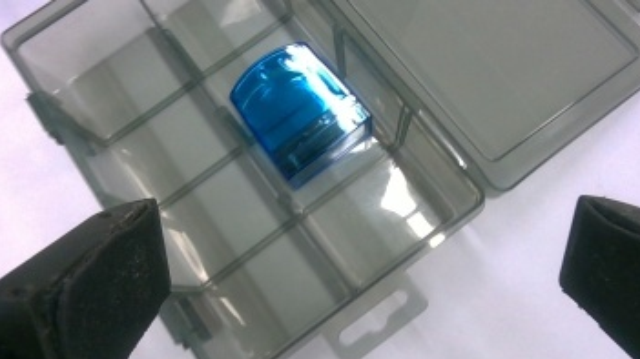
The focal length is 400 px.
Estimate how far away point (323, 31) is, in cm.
21.4
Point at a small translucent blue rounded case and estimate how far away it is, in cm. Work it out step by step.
Position in the image: (307, 119)
Opposite edges: (261, 58), (336, 159)
Size in the image = √((336 - 261)² + (159 - 58)²) = 126 px
Real size ≈ 6.2 cm
Depth = focal length · real size / size in the image = 400 · 6.2 / 126 = 19.7 cm
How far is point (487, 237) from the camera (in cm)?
19.3
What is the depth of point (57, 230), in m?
0.210
